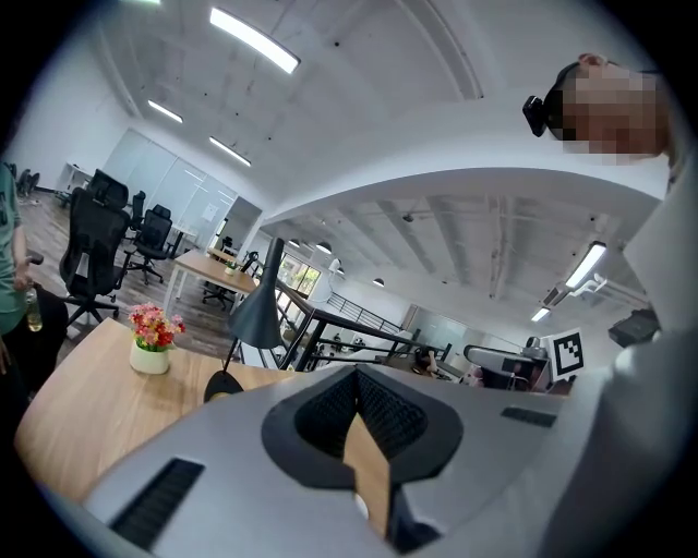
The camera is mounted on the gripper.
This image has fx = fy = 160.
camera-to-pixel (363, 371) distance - 10 cm
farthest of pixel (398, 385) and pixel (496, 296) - pixel (496, 296)
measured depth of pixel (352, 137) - 223 cm
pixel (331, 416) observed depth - 7 cm
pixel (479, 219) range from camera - 231 cm
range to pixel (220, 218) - 375 cm
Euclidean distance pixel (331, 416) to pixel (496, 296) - 619 cm
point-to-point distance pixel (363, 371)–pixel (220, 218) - 547 cm
